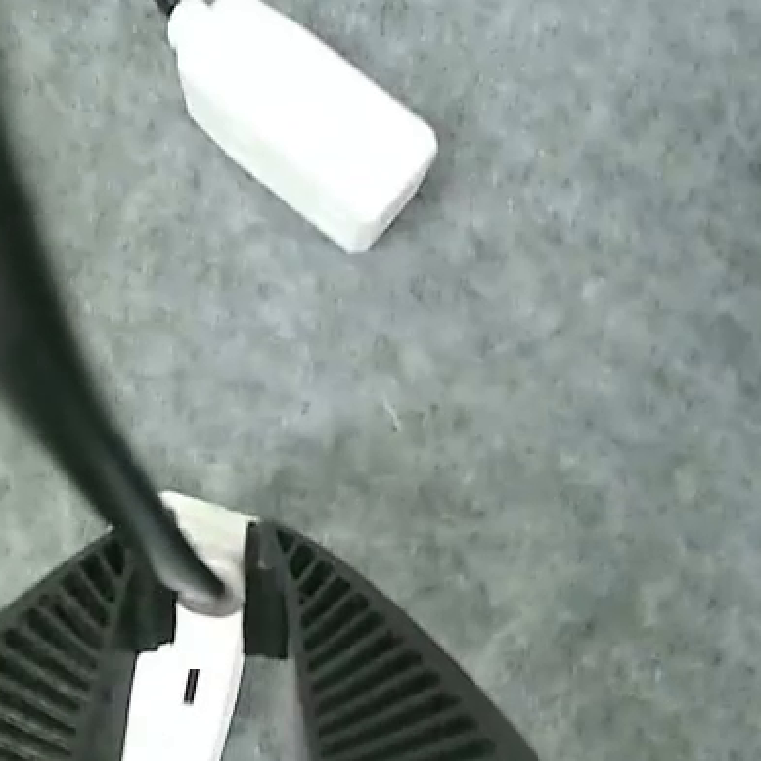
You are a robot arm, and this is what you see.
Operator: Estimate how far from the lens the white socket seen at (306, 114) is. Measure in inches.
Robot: Close to 6.3 inches.
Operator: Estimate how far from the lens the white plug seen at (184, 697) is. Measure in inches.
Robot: Close to 6.4 inches.
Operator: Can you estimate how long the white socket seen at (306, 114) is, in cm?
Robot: It comes to about 5.8 centimetres.
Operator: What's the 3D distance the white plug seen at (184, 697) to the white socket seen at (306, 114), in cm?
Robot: About 10.9 centimetres.
